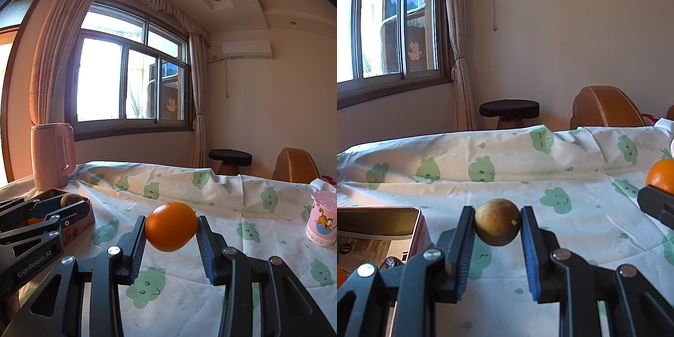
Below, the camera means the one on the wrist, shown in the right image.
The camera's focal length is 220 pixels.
Prompt: Before I do anything, I need to know how wide the small brownish-green round fruit located at (496,221) is.
Response: 0.023 m

Prompt: What distance separates the open rectangular tin located at (366,211) from the camera?
[a] 0.804 m [b] 0.419 m [c] 0.218 m [d] 1.546 m
Response: c

